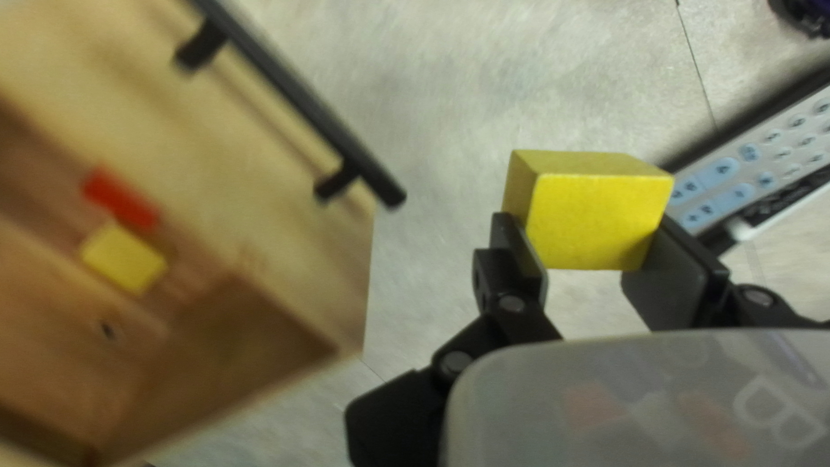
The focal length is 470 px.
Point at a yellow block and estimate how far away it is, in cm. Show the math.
Location: (588, 221)
Opposite edges: (502, 207), (663, 213)
Size in pixels = sqrt((663 - 502)^2 + (213 - 207)^2) = 161 px
Actual size: about 5.0 cm
Depth = focal length * actual size / size in pixels = 470 * 5.0 / 161 = 14.6 cm
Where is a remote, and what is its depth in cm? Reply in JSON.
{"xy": [751, 160], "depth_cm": 25.5}
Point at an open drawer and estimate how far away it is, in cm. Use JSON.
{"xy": [285, 225], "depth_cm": 18.4}
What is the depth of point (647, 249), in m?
0.146
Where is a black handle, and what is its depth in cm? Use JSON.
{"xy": [302, 103], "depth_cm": 18.1}
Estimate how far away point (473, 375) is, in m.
0.079
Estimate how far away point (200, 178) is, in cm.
15.9
